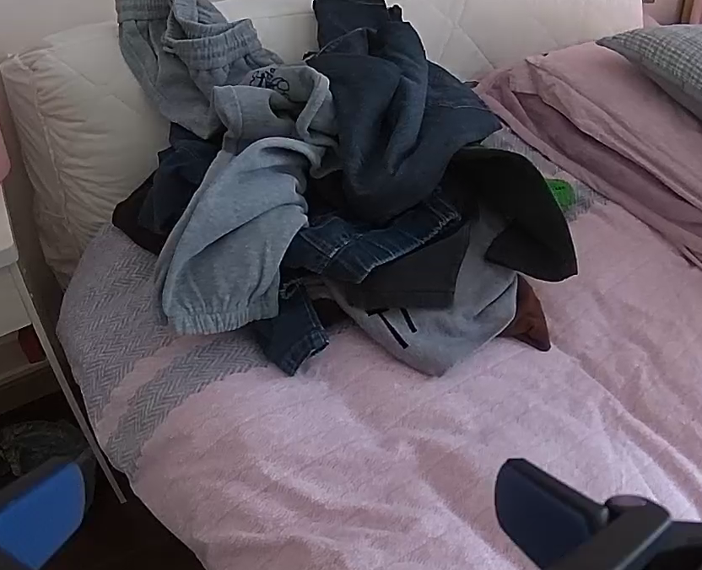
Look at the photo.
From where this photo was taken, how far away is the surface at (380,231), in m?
It's roughly 0.773 m from the lens.

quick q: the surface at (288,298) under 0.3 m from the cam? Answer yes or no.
no

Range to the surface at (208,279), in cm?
The depth is 70.3 cm.

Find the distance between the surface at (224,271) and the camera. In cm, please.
Somewhere near 70.7 cm.

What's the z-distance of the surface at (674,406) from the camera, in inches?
The depth is 28.4 in.

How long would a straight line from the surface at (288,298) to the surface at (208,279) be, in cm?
Best guess: 10.2 cm.

